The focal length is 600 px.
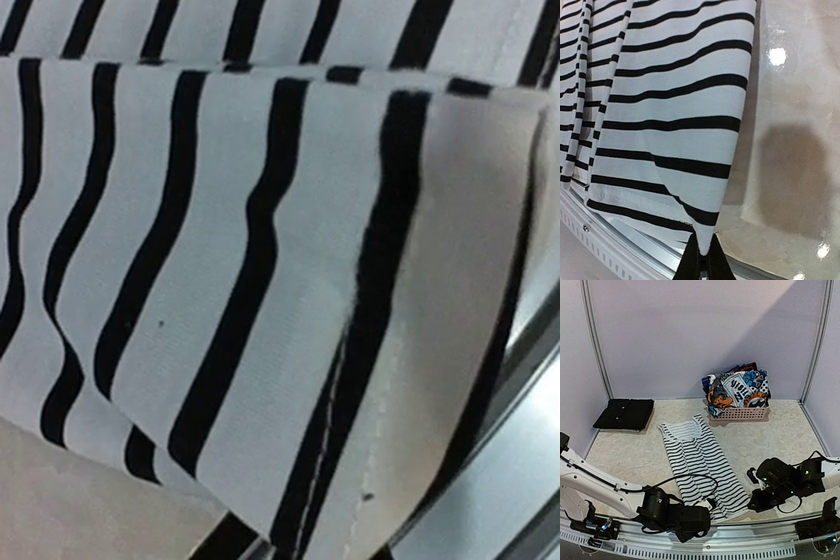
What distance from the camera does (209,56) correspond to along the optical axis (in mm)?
88

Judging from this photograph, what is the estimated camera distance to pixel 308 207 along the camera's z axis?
75 mm

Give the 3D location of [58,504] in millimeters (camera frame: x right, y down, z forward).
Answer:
(-53, 54, 129)

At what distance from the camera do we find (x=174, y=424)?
0.273ft

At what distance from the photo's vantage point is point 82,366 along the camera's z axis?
9.2 centimetres

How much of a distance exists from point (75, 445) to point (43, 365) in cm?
1.5

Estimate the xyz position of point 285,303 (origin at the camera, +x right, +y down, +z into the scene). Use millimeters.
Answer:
(1, 3, 77)

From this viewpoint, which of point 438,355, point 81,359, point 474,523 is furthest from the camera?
point 474,523

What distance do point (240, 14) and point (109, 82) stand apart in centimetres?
2.3

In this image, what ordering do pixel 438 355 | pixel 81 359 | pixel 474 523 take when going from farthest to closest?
pixel 474 523 > pixel 81 359 > pixel 438 355

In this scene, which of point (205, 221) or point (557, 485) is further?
point (557, 485)

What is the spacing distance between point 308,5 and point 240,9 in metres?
0.011

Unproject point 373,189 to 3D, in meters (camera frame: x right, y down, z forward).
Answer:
(0.011, -0.011, 0.071)

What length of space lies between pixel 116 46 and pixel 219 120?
0.028 m

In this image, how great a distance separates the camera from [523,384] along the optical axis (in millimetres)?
108

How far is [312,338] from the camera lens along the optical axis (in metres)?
0.074

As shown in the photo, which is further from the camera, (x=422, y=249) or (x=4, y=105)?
(x=4, y=105)

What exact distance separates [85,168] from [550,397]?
0.311ft

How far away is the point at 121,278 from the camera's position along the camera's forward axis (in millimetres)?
88

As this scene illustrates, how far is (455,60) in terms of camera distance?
7.5 centimetres

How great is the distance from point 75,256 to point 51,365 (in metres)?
0.020

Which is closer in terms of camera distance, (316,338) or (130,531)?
(316,338)

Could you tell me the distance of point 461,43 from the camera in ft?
0.242
